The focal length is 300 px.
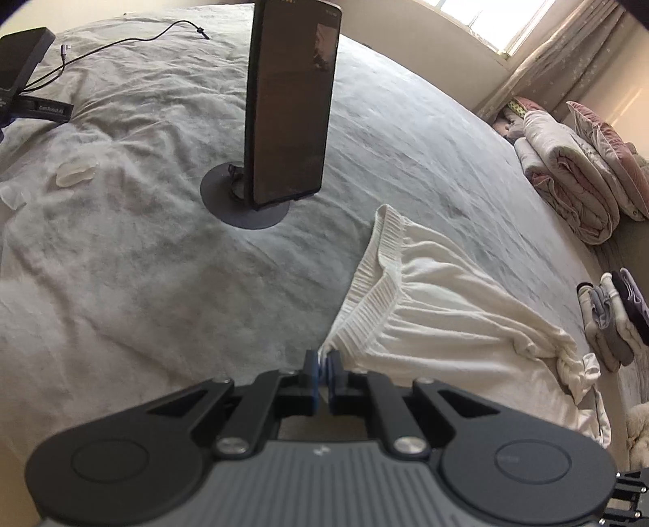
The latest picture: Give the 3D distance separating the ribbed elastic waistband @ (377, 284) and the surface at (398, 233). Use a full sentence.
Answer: The Euclidean distance from the ribbed elastic waistband @ (377, 284) to the surface at (398, 233) measures 9.0 cm.
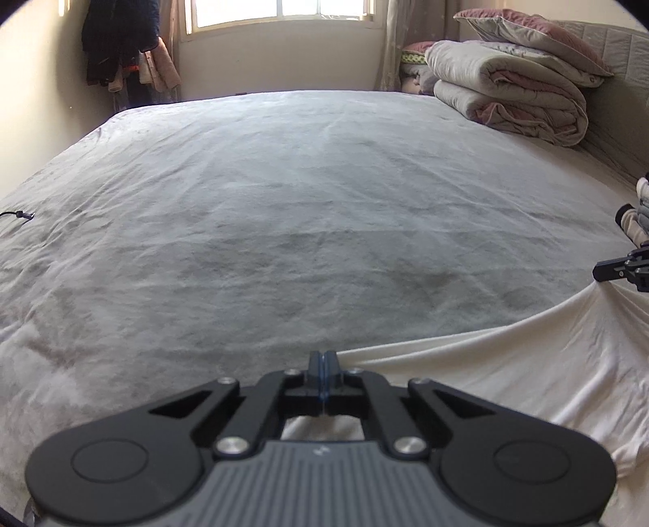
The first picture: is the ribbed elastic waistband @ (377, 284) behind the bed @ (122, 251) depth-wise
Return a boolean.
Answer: true
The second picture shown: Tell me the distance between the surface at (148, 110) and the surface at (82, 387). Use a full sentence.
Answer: The vector from the surface at (148, 110) to the surface at (82, 387) has a length of 134.7 cm.
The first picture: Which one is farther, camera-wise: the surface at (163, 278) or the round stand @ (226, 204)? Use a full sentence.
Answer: In terms of distance to the camera, between the surface at (163, 278) and the round stand @ (226, 204) the larger belongs to the round stand @ (226, 204).
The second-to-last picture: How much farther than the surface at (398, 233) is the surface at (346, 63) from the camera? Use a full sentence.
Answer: The range offset of the surface at (346, 63) beyond the surface at (398, 233) is 41.8 cm.
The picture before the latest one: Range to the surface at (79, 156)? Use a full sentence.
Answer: The range from the camera to the surface at (79, 156) is 20.2 cm.
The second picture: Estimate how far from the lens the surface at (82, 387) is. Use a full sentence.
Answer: Seen from the camera, the surface at (82, 387) lies at a depth of 15.0 cm.
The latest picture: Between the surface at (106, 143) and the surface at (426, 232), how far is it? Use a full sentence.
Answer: The straight-line distance between the surface at (426, 232) and the surface at (106, 143) is 97.0 cm.
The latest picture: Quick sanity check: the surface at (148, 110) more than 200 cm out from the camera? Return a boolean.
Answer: false
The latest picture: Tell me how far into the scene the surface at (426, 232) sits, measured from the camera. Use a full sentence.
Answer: The range from the camera to the surface at (426, 232) is 28.4 cm.
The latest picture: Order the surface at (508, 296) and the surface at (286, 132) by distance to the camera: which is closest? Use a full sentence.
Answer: Of the surface at (508, 296) and the surface at (286, 132), the camera is closer to the surface at (508, 296).
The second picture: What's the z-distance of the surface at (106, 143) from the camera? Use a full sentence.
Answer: The scene depth at the surface at (106, 143) is 70.0 cm.
